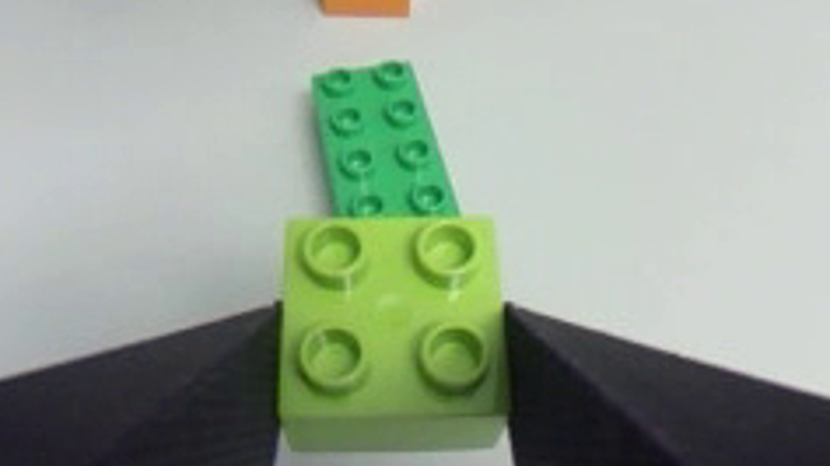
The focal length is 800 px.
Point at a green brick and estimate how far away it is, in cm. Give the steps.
Position in the image: (372, 120)
Edge pixels: (325, 154), (432, 136)
Span in pixels = sqrt((432 - 325)^2 + (154 - 136)^2) = 109 px
Physical span: about 3.1 cm
Depth = focal length * physical span / span in pixels = 800 * 3.1 / 109 = 22.8 cm
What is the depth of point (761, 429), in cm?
5.2
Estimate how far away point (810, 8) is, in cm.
30.4
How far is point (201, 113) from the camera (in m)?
0.258
